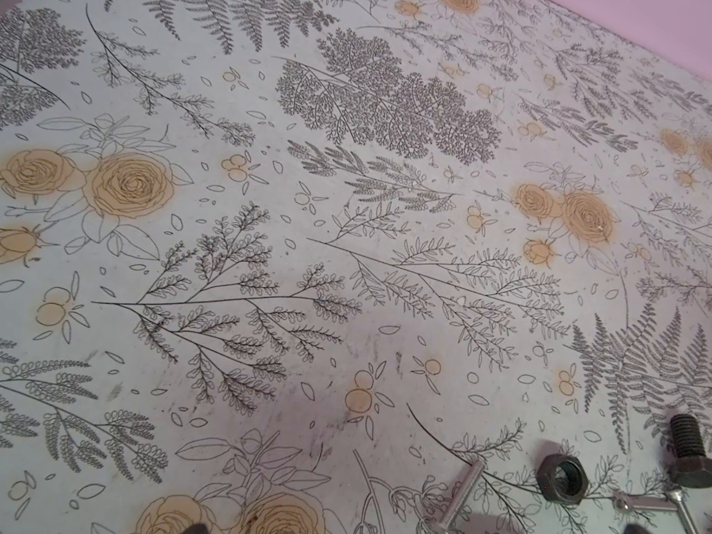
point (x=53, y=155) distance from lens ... 25 cm
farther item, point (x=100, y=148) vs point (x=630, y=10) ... point (x=630, y=10)
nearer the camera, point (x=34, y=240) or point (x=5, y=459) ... point (x=5, y=459)
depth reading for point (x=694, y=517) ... 18 cm
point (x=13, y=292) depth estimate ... 21 cm
